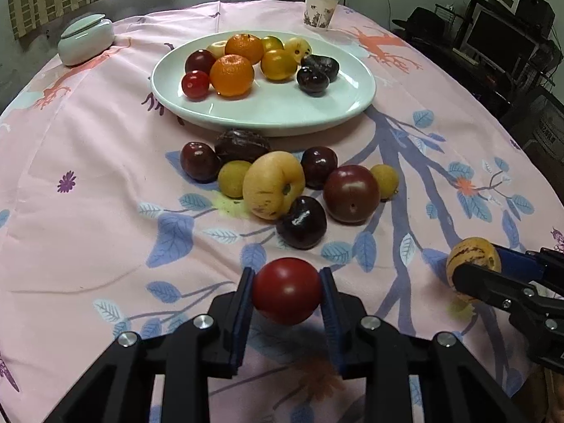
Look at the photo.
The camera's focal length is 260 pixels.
Which statement about distance from the camera is true: the dark red tomato located at (352,193) is nearer or the paper cup is nearer?
the dark red tomato is nearer
After rotating the frame by 180°, which direction from the small yellow fruit located at (385,180), left or right, would you look to find the wrinkled dark fruit located at (241,145)?
right
Relative to the paper cup, does the big yellow fruit located at (273,185) belong to the background or the foreground of the shot?
the foreground
Two claims: the wrinkled dark fruit located at (241,145) is to the left of the dark red tomato located at (352,193), or the wrinkled dark fruit located at (241,145) is to the right of the dark red tomato located at (352,193), from the camera's view. Which direction appears in the true claim: right or left?
left
